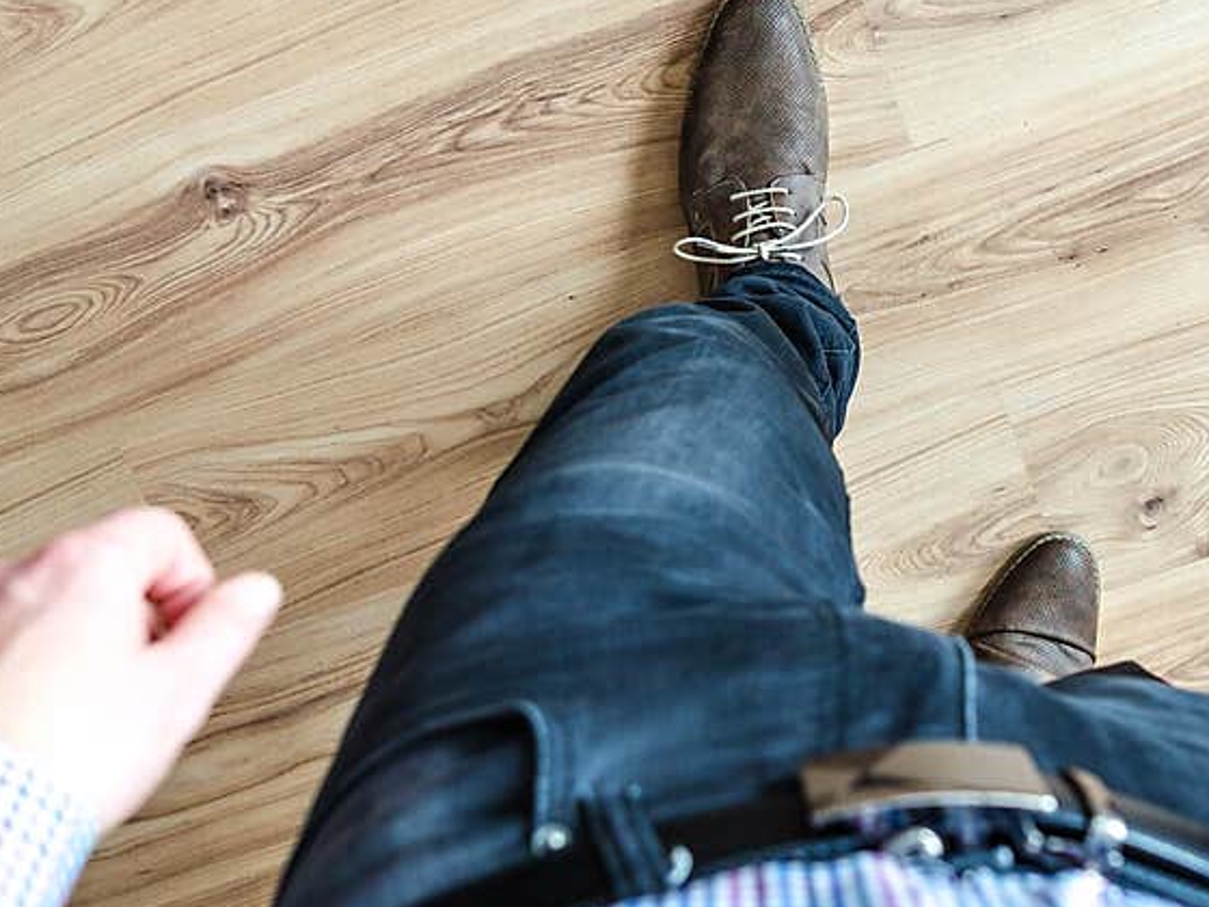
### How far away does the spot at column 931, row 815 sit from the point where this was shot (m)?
0.727

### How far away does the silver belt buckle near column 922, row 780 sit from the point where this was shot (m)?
0.719

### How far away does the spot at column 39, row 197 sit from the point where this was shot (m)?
1.176

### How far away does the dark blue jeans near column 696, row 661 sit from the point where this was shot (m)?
0.770

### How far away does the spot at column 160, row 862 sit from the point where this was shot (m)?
1.261

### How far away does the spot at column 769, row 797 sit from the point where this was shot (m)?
0.736

